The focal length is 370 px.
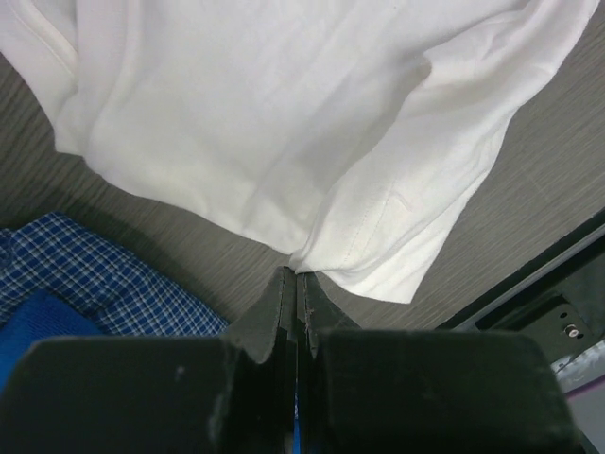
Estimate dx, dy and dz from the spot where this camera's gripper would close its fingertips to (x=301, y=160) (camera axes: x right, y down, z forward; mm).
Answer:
(2, -54, 43)

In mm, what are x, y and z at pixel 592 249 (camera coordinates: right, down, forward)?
(229, 16, 291)

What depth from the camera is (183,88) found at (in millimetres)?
173

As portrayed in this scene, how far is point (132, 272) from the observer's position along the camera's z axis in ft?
0.674

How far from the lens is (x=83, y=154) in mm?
181

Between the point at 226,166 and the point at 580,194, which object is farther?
the point at 580,194

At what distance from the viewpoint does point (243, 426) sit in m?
0.041

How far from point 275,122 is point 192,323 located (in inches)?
5.15

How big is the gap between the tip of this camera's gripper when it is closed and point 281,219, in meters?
0.061

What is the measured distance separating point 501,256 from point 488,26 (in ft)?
0.563

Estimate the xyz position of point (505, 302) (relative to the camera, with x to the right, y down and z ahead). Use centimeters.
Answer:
(16.8, 6.1, 30.7)

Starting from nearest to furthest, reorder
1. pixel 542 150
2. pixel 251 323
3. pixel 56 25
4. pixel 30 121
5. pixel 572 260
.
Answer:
pixel 251 323 → pixel 56 25 → pixel 30 121 → pixel 542 150 → pixel 572 260

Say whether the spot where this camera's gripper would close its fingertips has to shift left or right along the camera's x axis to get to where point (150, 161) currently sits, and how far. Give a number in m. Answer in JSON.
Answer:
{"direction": "left", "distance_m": 0.072}

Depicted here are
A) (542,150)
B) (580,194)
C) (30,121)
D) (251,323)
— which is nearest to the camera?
(251,323)

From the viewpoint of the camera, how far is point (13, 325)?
0.545 ft

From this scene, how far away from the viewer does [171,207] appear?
218 millimetres

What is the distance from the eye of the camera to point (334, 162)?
7.52 inches

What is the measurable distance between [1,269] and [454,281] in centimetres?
28.2

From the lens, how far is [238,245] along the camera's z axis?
0.238 metres

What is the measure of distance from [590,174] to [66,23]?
12.35 inches

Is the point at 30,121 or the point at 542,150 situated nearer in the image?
the point at 30,121

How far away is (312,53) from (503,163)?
0.144 metres

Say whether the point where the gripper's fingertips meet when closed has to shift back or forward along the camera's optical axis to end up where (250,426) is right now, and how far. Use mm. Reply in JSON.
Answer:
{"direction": "back", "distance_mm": 103}

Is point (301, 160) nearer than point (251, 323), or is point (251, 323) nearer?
point (251, 323)

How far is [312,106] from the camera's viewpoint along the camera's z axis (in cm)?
18.2

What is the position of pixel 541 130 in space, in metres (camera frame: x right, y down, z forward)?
(0.146, -0.061, 0.226)

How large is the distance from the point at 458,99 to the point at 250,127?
0.098m
